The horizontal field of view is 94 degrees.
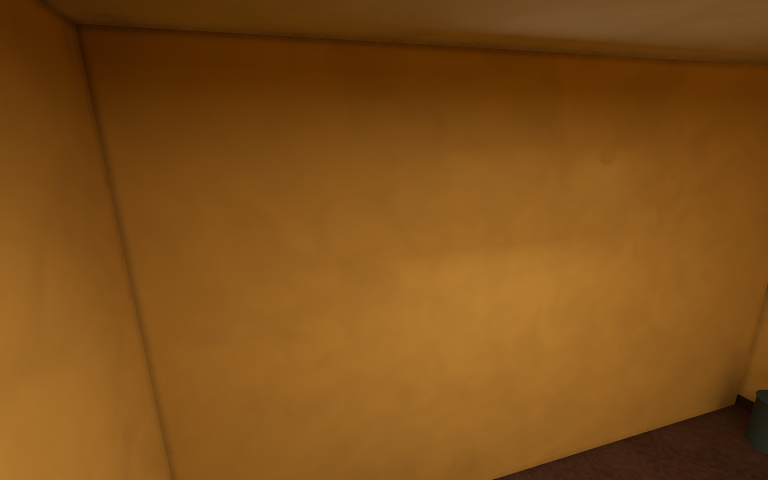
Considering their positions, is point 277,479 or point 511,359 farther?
point 511,359

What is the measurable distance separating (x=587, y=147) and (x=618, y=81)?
0.471 metres

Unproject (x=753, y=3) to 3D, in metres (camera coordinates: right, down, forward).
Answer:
(1.556, -0.996, 1.512)

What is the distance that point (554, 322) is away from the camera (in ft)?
9.102

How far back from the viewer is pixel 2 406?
986 mm

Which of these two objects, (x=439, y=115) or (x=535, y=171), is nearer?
(x=439, y=115)

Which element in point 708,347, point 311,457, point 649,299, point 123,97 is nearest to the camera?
point 123,97

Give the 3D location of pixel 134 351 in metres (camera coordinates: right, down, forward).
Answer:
(-1.279, 0.571, 1.839)

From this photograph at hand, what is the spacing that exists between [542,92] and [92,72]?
95.42 inches

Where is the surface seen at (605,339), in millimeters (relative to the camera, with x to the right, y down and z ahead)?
(1840, 827, 2982)

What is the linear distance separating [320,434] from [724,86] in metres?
3.889

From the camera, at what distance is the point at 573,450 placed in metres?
3.199

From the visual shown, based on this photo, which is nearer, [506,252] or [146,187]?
[146,187]

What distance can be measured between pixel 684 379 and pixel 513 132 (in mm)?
3083

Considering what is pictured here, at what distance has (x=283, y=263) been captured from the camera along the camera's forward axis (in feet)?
6.781

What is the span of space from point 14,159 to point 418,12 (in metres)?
1.539

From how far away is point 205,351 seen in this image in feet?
6.749

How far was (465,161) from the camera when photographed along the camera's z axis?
2243mm

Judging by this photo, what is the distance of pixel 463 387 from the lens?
2.666 m

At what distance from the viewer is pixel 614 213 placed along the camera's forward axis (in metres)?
2.690

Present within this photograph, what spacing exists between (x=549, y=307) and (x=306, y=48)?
239.8 centimetres

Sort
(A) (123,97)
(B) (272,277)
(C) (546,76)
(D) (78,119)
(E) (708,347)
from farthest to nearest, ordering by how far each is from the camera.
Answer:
(E) (708,347)
(C) (546,76)
(B) (272,277)
(A) (123,97)
(D) (78,119)

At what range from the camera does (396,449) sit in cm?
262.2
